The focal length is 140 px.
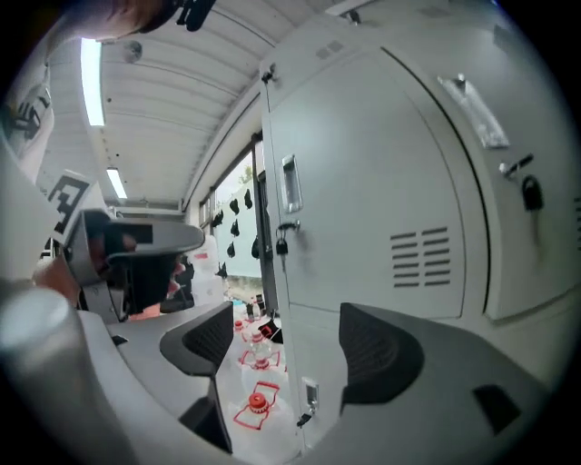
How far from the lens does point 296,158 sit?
8.87 inches

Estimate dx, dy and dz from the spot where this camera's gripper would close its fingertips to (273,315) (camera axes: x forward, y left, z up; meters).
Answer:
(1.142, 0.131, -0.761)

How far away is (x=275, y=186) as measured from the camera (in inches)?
10.31

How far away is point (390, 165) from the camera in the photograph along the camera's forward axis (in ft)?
0.423

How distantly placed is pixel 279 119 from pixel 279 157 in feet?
0.346

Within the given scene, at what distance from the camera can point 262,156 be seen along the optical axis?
1567 mm

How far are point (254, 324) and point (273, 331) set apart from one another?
23.2cm

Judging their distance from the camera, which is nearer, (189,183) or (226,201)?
(226,201)

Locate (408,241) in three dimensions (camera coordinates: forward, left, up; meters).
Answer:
(0.121, -0.134, -0.007)

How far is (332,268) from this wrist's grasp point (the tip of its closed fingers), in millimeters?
106

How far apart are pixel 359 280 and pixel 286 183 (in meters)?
0.198

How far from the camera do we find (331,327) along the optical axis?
0.183m

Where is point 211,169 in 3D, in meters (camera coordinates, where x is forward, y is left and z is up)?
(2.126, 1.375, 1.178)

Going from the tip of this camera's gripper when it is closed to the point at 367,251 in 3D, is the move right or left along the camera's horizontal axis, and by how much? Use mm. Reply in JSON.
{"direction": "right", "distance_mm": 106}

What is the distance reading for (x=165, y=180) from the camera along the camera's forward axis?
238.1 cm

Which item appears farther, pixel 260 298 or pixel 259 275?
pixel 259 275

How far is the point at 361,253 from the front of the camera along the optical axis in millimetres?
158

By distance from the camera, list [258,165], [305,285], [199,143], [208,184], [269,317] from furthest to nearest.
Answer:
1. [208,184]
2. [199,143]
3. [258,165]
4. [269,317]
5. [305,285]

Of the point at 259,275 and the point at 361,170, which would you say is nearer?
the point at 361,170

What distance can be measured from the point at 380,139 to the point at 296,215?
0.548 ft

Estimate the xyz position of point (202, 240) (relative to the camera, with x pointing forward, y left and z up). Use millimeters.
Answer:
(147, 100, -6)

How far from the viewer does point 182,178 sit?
8.394ft

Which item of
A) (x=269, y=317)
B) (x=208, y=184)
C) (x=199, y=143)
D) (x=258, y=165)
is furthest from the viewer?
(x=208, y=184)

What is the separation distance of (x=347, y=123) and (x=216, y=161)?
7.975 feet

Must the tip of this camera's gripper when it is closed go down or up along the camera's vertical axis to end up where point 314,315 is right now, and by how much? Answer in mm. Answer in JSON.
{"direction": "down", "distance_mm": 81}

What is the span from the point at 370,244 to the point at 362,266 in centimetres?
2.9

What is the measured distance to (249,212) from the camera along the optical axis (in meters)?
1.724
